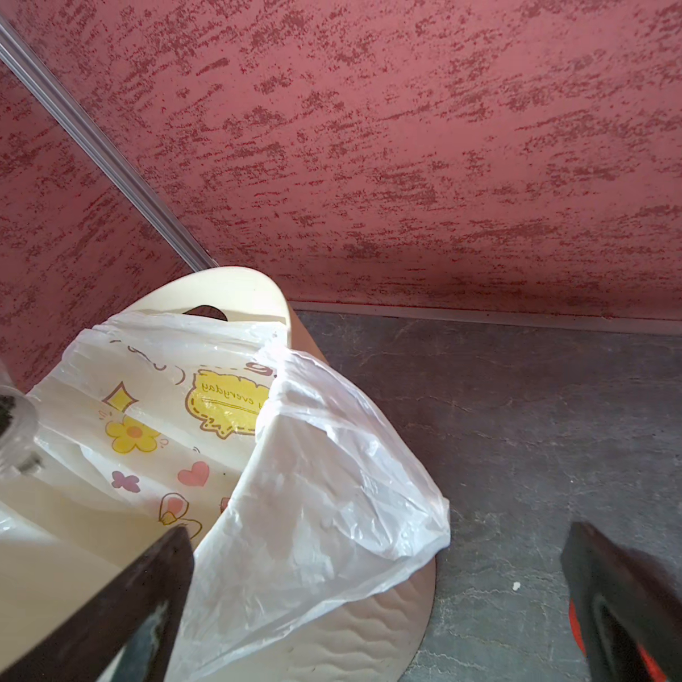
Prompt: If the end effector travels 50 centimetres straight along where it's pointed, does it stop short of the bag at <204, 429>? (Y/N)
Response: N

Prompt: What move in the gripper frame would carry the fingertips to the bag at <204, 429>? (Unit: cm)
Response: left 15.3 centimetres, then down 13.5 centimetres, then forward 20.5 centimetres

